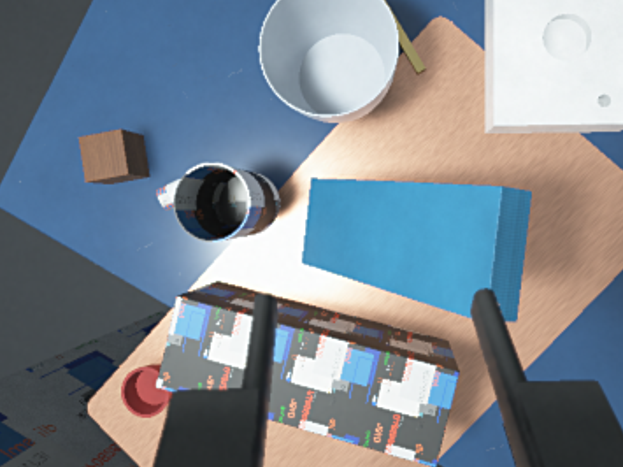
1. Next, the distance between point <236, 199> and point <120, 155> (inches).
4.9
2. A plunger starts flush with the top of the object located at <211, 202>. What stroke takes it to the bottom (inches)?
4.4
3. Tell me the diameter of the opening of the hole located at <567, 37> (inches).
1.7
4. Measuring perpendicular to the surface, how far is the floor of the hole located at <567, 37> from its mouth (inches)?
0.5
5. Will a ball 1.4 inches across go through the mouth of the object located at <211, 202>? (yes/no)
yes
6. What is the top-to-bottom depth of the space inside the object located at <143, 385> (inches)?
0.8
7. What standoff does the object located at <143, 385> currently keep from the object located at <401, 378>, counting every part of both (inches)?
1.4
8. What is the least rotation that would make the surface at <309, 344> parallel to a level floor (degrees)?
0
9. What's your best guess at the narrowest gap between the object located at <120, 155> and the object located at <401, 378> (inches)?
5.4
